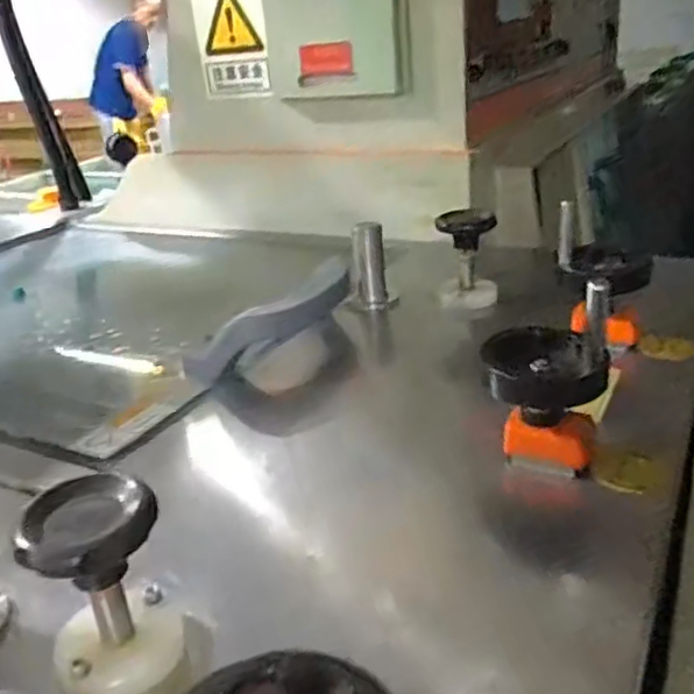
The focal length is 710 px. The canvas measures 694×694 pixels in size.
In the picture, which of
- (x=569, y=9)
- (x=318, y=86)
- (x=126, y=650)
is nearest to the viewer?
(x=126, y=650)

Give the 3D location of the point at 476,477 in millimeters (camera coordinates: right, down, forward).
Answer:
(166, 168, 915)

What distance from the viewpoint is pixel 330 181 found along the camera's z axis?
1.24 metres

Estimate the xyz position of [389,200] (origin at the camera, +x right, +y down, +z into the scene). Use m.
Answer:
(0.071, -0.246, 1.201)

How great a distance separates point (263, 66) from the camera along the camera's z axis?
1223mm

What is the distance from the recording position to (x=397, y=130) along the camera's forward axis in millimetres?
1146

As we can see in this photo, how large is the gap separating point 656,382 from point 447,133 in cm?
55.7

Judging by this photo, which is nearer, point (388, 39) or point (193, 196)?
point (388, 39)

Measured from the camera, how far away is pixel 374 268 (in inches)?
35.87

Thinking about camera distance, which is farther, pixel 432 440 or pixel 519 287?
pixel 519 287

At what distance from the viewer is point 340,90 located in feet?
3.81

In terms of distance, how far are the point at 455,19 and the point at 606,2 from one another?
119.6 cm

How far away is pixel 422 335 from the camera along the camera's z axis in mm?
915

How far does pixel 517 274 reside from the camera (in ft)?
4.06

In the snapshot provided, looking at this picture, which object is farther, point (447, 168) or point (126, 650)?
point (447, 168)

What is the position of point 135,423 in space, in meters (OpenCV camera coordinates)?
(-0.212, 0.077, 0.717)

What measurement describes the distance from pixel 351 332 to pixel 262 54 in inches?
22.91

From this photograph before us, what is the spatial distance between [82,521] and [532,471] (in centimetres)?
34.5

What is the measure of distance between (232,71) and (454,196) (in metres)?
0.46

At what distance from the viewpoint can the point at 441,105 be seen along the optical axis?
3.619ft

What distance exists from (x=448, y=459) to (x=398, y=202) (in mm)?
477

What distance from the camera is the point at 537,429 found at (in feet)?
1.84

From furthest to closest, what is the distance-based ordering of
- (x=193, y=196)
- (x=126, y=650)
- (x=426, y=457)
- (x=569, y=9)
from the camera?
(x=569, y=9) > (x=193, y=196) > (x=426, y=457) > (x=126, y=650)
